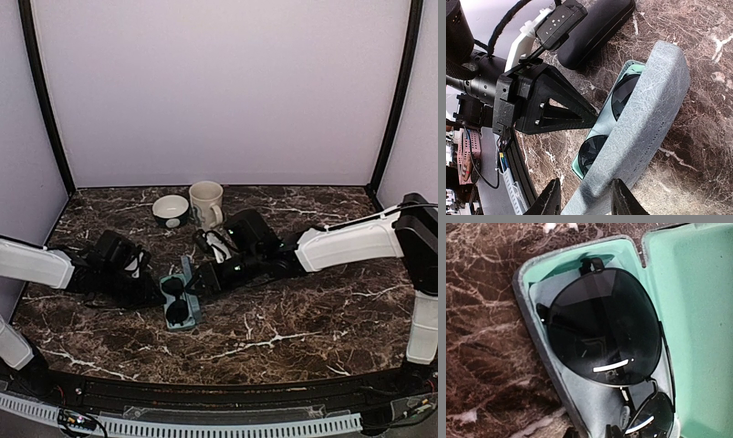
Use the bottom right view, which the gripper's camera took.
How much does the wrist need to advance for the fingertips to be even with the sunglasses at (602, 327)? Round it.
2 centimetres forward.
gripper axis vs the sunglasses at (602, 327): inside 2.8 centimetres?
No
